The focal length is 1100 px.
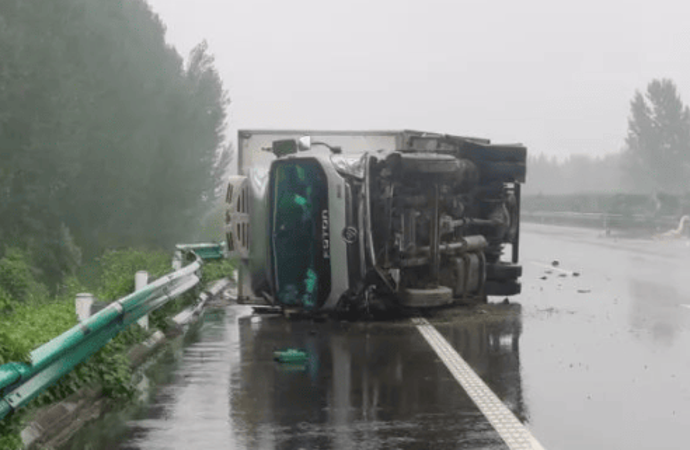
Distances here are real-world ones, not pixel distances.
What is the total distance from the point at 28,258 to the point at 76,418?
3671cm

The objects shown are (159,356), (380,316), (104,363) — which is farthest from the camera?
(380,316)

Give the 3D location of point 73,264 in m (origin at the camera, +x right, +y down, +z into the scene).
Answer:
(-11.70, 1.70, 47.61)

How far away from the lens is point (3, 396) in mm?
6165

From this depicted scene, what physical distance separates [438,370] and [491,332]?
3.28 meters

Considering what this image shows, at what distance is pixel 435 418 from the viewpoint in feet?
26.8

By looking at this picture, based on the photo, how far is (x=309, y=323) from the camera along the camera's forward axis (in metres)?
15.1

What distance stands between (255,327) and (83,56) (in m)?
43.6

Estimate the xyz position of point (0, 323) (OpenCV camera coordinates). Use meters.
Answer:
(-2.70, 0.77, 8.67)

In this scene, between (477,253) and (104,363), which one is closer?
(104,363)

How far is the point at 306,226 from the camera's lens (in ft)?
47.4

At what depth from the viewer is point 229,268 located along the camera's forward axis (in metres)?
23.9

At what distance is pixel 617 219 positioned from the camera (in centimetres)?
5966

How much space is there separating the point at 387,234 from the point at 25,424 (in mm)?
8062

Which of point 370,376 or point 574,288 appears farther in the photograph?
point 574,288

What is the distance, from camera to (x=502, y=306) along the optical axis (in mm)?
17208

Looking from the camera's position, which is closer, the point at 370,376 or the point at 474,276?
the point at 370,376

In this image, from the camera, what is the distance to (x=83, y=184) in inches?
2199

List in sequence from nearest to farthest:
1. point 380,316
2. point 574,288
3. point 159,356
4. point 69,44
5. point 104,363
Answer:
point 104,363
point 159,356
point 380,316
point 574,288
point 69,44

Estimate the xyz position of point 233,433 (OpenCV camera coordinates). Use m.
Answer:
(-0.78, 1.47, 7.72)

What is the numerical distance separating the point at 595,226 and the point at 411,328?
5117cm

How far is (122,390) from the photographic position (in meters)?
9.13

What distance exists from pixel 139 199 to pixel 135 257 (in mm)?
36081
